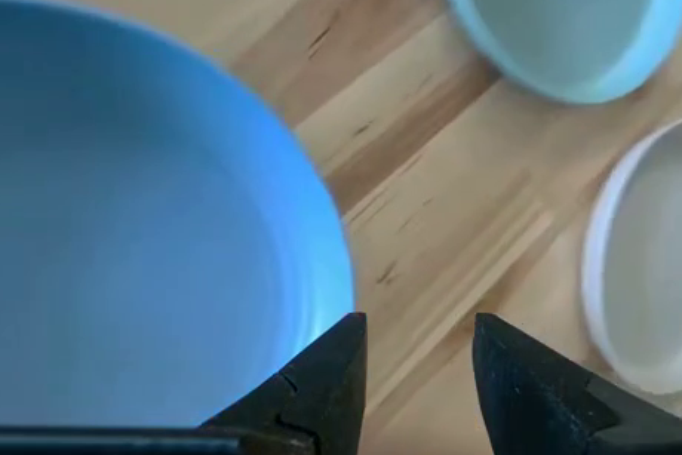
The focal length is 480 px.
Input: Do we move right or left to line up with the round off-white matte plate at column 673, row 245?
Output: Right.
Input: remaining gripper advance to the round off-white matte plate at column 673, row 245?
Output: 22.6 cm.
